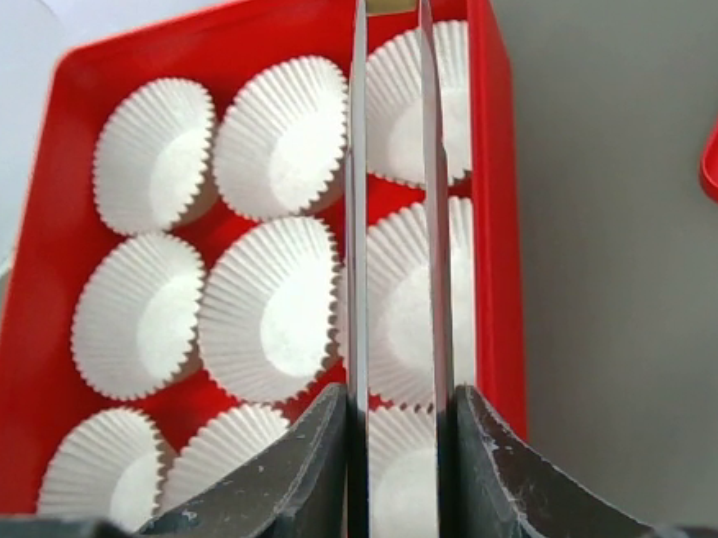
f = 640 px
Of the spot at (508, 502) and the spot at (504, 217), the shallower in depth is the spot at (508, 502).
In camera coordinates, the spot at (602, 38) has a depth of 10.8 inches.
The real-world distance between the spot at (615, 79) and the spot at (508, 502) is approximately 9.1 inches.
In this image, the depth of the spot at (615, 79) is roughly 10.4 inches.
The segment joining the spot at (500, 123) and the spot at (602, 164) has a length of 1.8 inches.
